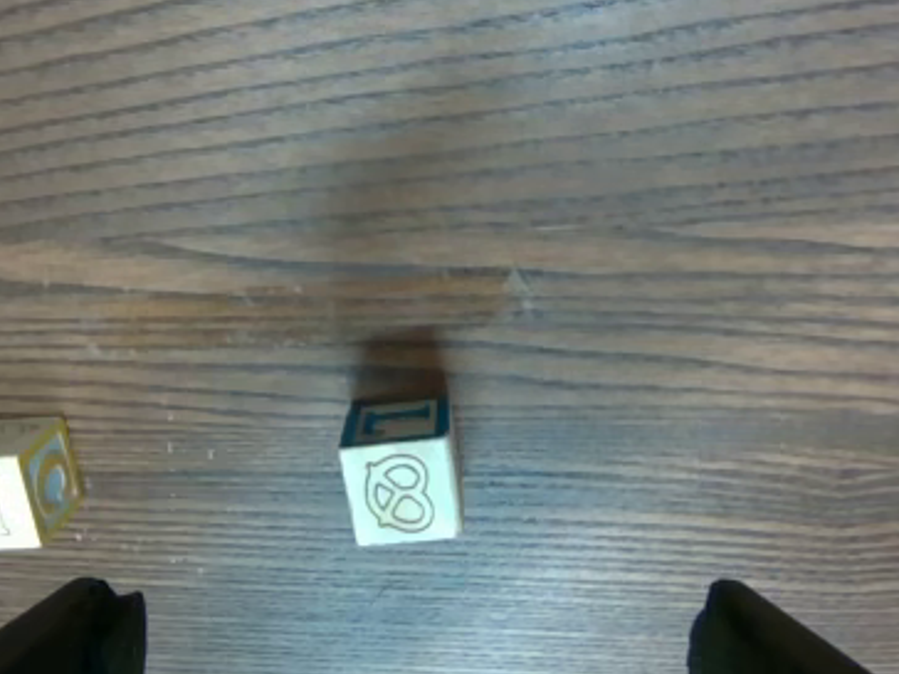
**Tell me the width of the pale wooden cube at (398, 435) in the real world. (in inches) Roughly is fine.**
1 inch

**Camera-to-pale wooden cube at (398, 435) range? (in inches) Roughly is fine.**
8 inches

